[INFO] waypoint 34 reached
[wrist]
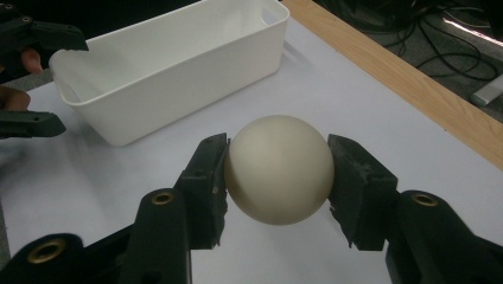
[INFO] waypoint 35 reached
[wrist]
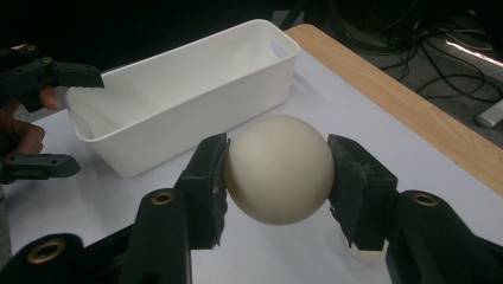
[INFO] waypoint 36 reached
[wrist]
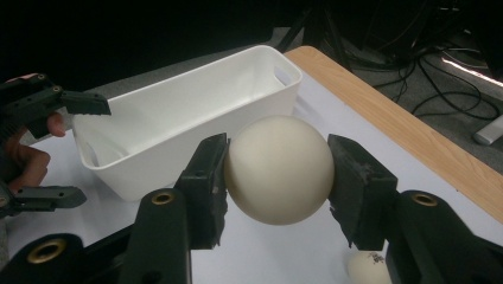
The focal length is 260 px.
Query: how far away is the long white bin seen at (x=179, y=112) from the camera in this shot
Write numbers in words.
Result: Thirty-eight centimetres
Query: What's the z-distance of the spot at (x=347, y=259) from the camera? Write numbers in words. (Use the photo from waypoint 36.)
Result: Twenty-nine centimetres
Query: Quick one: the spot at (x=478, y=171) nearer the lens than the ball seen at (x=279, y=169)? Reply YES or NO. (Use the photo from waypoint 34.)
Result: NO
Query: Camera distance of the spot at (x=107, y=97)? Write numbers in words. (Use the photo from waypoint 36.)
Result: One hundred thirty-two centimetres
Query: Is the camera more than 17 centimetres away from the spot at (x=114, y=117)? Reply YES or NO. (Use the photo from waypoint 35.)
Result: YES
